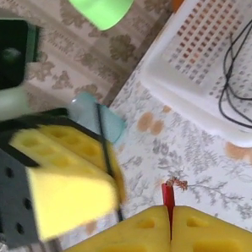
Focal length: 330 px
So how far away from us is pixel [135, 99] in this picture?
Approx. 26 in.
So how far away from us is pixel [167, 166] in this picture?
Approx. 20 in.
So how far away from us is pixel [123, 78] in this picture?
Approx. 32 in.
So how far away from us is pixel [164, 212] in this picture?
Approx. 3 in.
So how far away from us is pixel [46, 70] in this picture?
Approx. 29 in.
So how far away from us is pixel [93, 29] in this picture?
Approx. 29 in.
